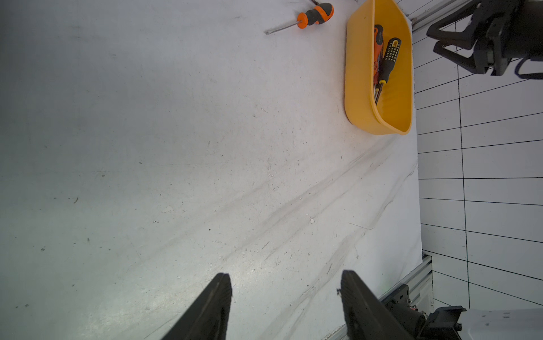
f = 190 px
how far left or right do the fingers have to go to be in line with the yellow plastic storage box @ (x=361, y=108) 14.3 cm to the right, more or less.
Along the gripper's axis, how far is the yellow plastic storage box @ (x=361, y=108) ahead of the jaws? 28.0 cm ahead.
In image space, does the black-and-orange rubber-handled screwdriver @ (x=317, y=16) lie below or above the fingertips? In the camera image, the black-and-orange rubber-handled screwdriver @ (x=317, y=16) is above the fingertips.
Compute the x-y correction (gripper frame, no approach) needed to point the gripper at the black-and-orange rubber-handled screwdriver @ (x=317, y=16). The gripper should go 6.2 cm to the right and 15.6 cm up.
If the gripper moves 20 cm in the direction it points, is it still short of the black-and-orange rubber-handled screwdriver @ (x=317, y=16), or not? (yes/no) yes
